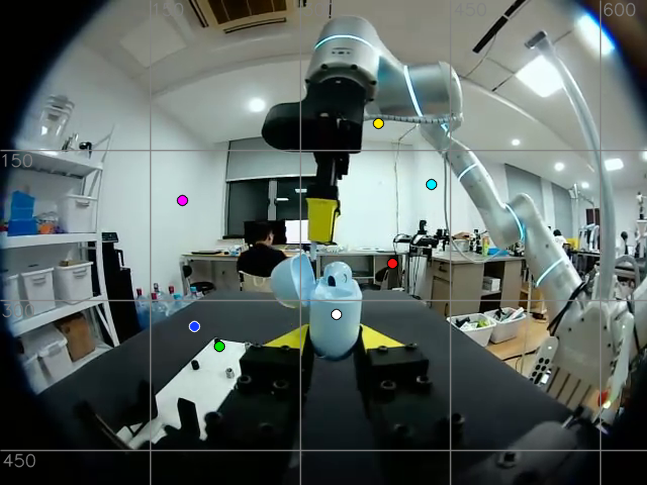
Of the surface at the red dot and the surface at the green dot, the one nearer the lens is the surface at the green dot.
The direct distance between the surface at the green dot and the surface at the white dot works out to 0.3 m.
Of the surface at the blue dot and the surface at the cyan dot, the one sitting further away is the surface at the cyan dot.
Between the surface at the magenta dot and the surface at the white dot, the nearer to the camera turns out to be the surface at the white dot.
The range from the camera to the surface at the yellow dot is 2.5 m.
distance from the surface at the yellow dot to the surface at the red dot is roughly 1.9 m
